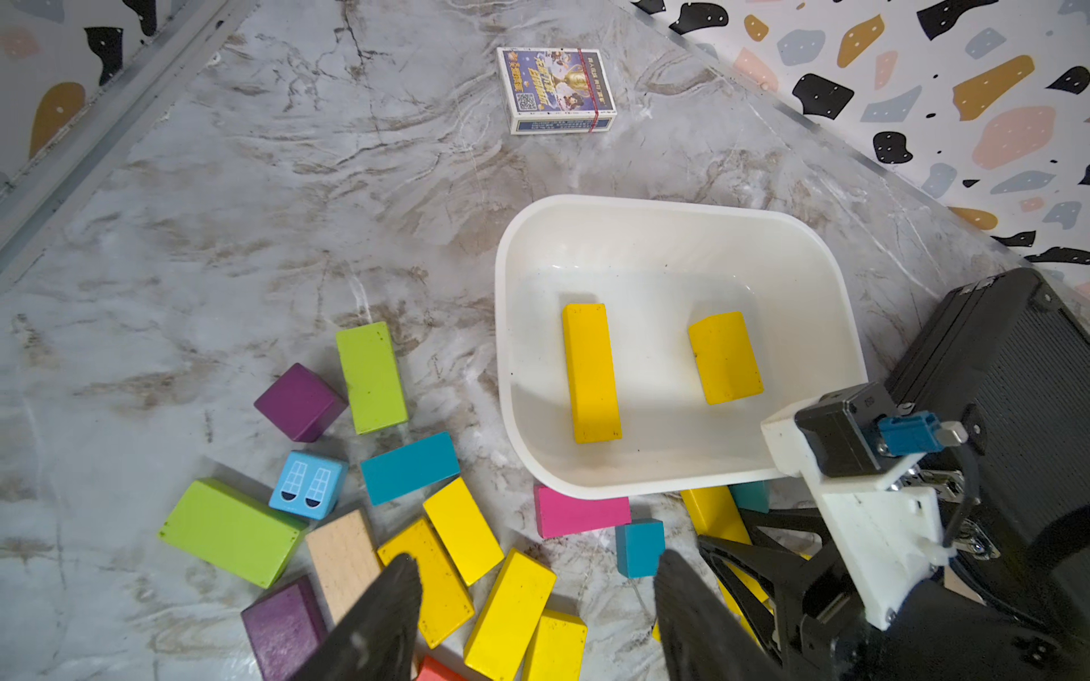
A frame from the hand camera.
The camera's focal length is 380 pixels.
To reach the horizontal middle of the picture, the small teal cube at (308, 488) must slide right.
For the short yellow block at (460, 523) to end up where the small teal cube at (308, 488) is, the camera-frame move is 8 cm left, 2 cm up and 1 cm back.
